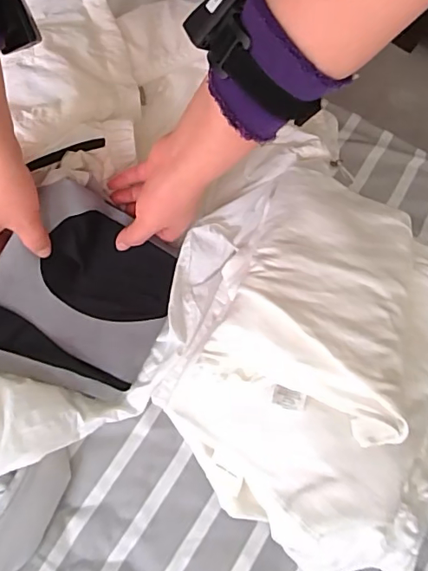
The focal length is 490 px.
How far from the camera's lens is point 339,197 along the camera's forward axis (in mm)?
480

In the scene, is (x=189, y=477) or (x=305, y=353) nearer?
(x=305, y=353)

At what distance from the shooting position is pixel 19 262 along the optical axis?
440mm

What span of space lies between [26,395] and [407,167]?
483mm

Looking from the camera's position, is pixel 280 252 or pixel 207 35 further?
pixel 280 252

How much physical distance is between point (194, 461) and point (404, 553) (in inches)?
6.75

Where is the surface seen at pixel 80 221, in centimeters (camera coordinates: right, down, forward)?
(-12.6, -6.1, 44.8)

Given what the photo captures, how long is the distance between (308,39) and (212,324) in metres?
0.286

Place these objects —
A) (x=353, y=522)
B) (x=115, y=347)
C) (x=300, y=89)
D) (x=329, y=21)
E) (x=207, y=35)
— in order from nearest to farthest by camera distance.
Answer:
1. (x=329, y=21)
2. (x=300, y=89)
3. (x=207, y=35)
4. (x=353, y=522)
5. (x=115, y=347)

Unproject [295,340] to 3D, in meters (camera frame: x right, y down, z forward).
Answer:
(0.061, 0.036, 0.417)

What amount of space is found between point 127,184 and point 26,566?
34.2 cm

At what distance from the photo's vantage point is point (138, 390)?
0.500 meters

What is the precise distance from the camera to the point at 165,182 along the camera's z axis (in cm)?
38.7

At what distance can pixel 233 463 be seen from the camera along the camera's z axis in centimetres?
47.1

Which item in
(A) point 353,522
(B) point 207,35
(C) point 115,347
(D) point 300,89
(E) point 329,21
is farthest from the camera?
(C) point 115,347

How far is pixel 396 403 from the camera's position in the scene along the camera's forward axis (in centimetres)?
41.4

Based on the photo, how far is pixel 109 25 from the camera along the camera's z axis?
470 mm

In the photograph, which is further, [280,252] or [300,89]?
[280,252]

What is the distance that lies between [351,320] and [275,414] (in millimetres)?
99

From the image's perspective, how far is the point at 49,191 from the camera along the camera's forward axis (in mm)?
406

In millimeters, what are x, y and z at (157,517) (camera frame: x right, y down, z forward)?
(-55, 194, 493)

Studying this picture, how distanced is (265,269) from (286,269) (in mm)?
17

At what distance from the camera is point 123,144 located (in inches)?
18.65
